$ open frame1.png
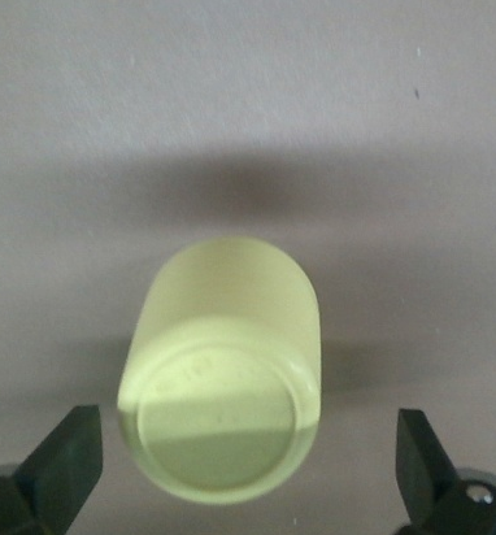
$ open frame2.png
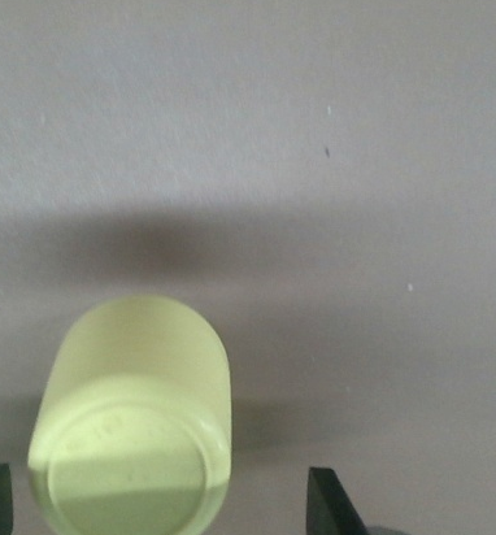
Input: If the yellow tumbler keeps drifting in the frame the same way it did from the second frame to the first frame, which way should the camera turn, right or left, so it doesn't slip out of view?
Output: Right.
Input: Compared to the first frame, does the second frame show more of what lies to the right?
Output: Yes.
